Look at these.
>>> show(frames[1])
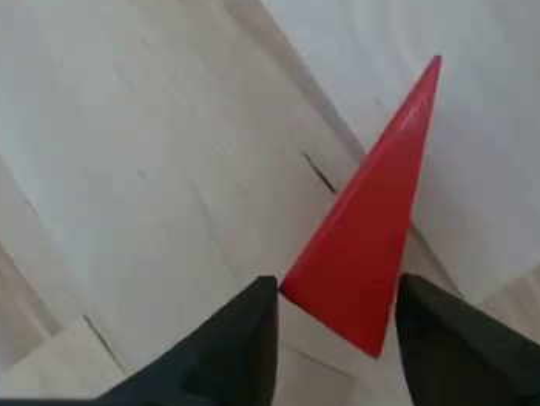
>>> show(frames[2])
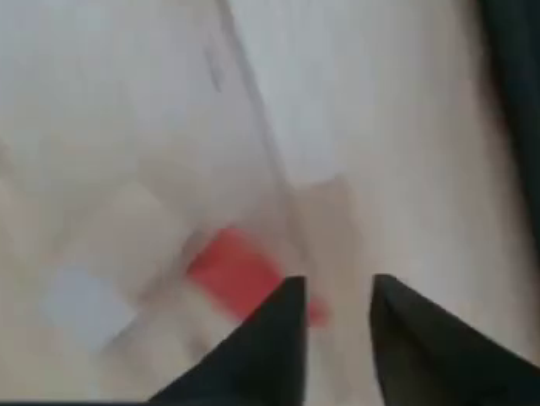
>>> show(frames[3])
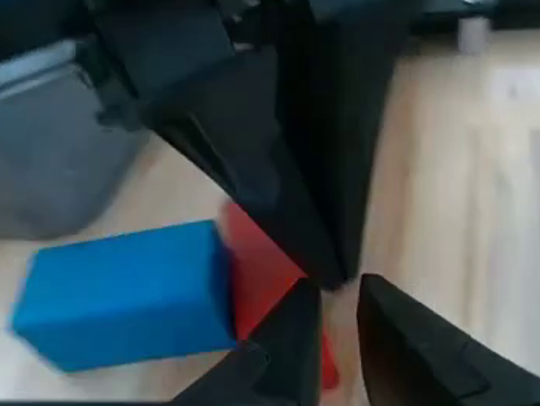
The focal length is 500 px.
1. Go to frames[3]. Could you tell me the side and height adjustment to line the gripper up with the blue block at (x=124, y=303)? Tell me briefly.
Approximately 5.8 cm left and 1.8 cm down.
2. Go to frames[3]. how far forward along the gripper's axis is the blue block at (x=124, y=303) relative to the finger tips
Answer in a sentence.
That'd be 2.7 cm.
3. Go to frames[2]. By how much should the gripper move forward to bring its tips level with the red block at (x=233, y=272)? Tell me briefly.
Estimated 7.2 cm.
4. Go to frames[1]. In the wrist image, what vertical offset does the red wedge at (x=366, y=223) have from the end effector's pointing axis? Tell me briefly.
Approximately 2.0 cm up.
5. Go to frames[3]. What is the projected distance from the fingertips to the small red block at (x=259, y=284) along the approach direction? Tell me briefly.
Approximately 5.3 cm.
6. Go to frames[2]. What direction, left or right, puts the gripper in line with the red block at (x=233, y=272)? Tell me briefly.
Hmm, left.
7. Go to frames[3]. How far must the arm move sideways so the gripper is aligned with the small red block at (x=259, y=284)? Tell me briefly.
Estimate: 2.2 cm left.
